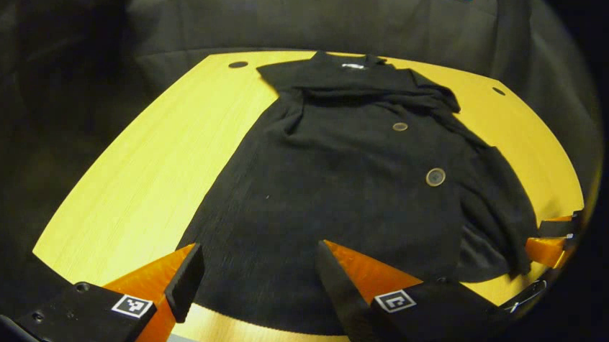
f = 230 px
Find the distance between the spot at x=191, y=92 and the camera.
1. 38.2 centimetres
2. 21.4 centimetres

1.

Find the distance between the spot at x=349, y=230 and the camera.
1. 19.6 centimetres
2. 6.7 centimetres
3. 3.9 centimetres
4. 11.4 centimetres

1.

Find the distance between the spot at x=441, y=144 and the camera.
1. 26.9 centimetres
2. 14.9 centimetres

1.

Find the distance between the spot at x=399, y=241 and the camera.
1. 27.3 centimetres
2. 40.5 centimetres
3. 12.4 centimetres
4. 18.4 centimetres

4.

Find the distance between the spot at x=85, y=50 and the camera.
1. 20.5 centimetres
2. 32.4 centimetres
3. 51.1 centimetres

2.

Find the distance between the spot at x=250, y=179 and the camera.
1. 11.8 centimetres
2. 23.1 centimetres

2.

